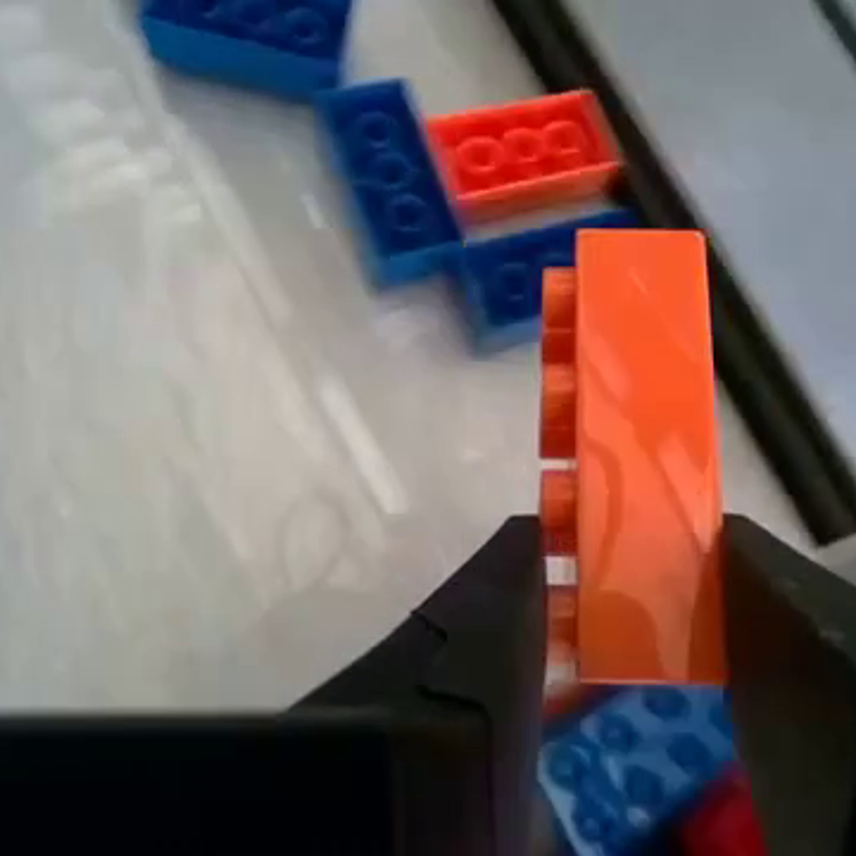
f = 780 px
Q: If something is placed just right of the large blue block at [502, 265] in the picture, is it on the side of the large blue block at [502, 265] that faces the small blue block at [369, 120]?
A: No.
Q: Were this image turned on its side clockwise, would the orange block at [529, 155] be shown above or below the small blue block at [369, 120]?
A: Below.
